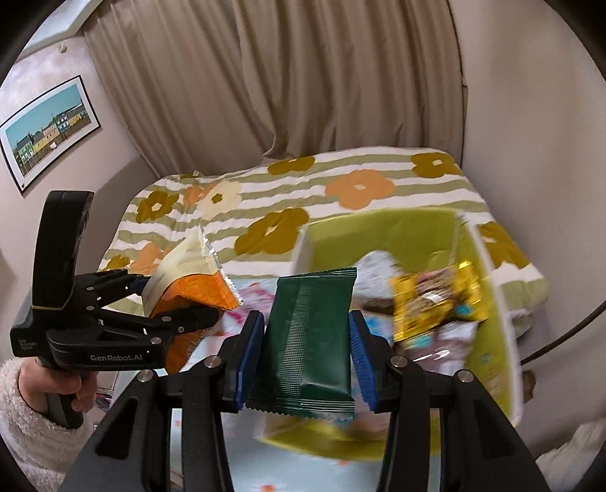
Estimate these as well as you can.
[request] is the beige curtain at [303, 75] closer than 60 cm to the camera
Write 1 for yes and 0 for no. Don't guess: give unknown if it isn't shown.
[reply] 0
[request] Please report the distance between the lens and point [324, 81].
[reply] ~99.6 cm
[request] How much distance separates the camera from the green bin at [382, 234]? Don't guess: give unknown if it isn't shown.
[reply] ~35.2 cm
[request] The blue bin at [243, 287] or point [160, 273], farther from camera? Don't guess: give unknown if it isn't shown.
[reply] unknown
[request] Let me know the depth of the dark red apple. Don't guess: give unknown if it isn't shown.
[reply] unknown
